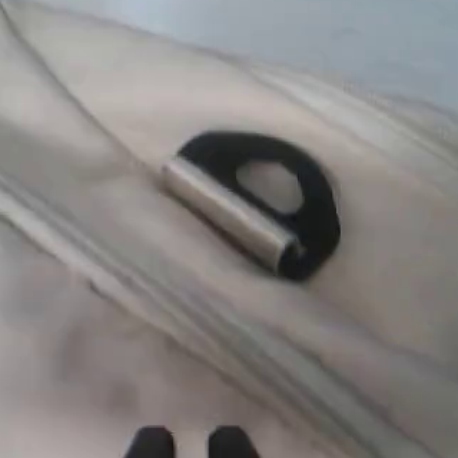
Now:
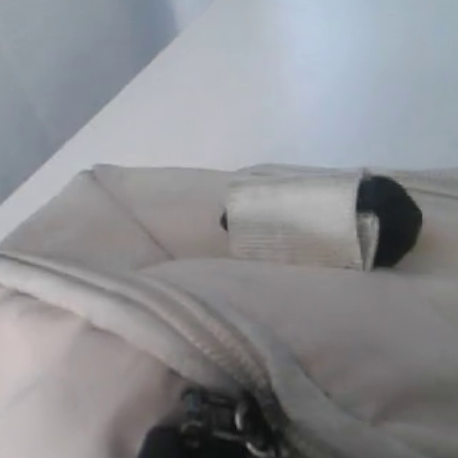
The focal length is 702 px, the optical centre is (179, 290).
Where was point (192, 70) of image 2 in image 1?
out of view
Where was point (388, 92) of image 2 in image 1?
[190, 22]
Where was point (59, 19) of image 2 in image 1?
out of view
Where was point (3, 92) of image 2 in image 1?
out of view
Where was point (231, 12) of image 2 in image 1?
out of view
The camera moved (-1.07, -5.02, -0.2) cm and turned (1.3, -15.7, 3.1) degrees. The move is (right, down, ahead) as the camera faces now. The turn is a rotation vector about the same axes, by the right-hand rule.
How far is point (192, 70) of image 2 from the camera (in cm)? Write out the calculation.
In image 1: out of view, so can't triangulate
Depth by eye ≈ 62.0 cm
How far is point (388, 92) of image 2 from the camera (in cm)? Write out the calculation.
In image 1: (190, 22)
Lens distortion: small
Corrected for the turn = (190, 22) rotated by (-1.3, 15.7, -3.1) degrees = (372, 24)
Disparity in y = 24 - 92 = -68 px
Pixels from centre = 24 - 290 = -266 px
Depth = (focal length * move down - pixels from centre * move ahead) / disparity = (702 * (-5.02) - (-266) * (-0.2)) / (-68) = (-3524.04 - 53.2) / (-68) = -3577.24 / (-68) = 52.6 cm
